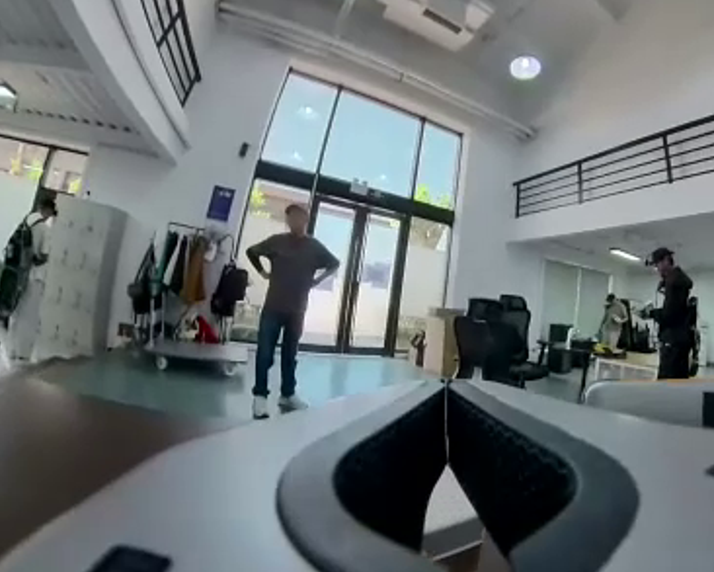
Estimate the distance from the camera to the spot at pixel <350, 184>.

482cm, roughly.

Give the depth of the spot at pixel <473, 340> relative to the camera.

Depth: 210cm.

depth check: the spot at pixel <558, 217> vs the spot at pixel <475, 278>, which is farther

My answer is the spot at pixel <475, 278>.

Looking at this photo, what's the depth of the spot at pixel <619, 198>?

About 306cm from the camera.

Relative to the camera, is the spot at pixel <677, 149> farther off than the spot at pixel <613, 188>? Write 1 for yes and 0 for no.

0

Say how far the spot at pixel <558, 217> is from the spot at pixel <473, 340>.

~371cm

distance the spot at pixel <475, 278> and the spot at pixel <677, 149>

Somewhere around 408cm.

